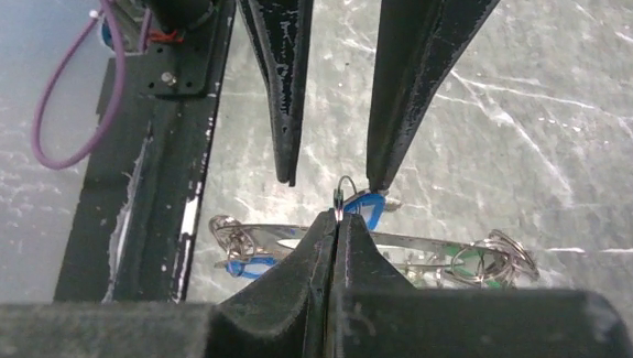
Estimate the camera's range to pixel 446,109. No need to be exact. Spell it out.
four hundred nine millimetres
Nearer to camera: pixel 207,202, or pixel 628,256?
pixel 628,256
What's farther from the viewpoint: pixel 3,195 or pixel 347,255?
pixel 3,195
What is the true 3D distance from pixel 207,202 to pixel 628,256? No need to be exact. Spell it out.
three hundred forty-five millimetres
